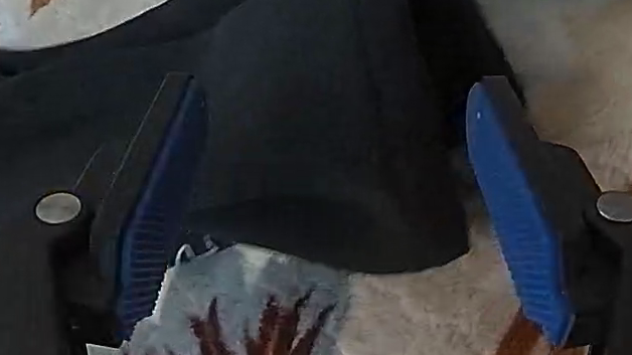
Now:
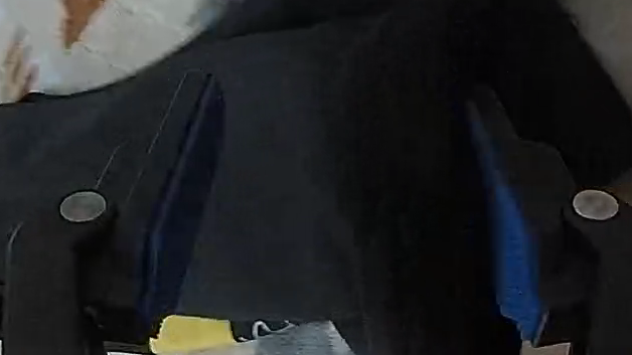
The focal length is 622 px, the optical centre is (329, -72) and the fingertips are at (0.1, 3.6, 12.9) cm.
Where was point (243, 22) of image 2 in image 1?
out of view
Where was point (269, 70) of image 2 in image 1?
[248, 40]
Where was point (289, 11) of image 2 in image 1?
out of view
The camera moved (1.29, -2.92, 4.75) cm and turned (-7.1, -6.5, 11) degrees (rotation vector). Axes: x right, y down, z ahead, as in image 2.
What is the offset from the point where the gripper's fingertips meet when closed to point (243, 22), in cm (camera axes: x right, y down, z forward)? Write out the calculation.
In image 1: out of view, so can't triangulate
Depth ≈ 18.9 cm
Right of the camera = (x − centre x) × depth ÷ focal length = (243 − 329) × 18.9 ÷ 622 = -2.6 cm
Down from the camera = (y − centre y) × depth ÷ focal length = (22 − (-72)) × 18.9 ÷ 622 = 2.9 cm
From the fingertips = (right, down, depth) − fingertips = (-2.6, 2.9, 18.9) − (0.1, 3.6, 12.9) = (-2.7, -0.7, 6.0) cm
Would the fingertips close on that exact spot? no
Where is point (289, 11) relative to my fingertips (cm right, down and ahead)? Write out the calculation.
In image 1: out of view, so can't triangulate
Depth ≈ 17.3 cm
Right of the camera = (x − centre x) × depth ÷ focal length = (289 − 329) × 17.3 ÷ 622 = -1.1 cm
Down from the camera = (y − centre y) × depth ÷ focal length = (11 − (-72)) × 17.3 ÷ 622 = 2.3 cm
From the fingertips = (right, down, depth) − fingertips = (-1.1, 2.3, 17.3) − (0.1, 3.6, 12.9) = (-1.2, -1.3, 4.4) cm
Would the fingertips close on that exact spot? no
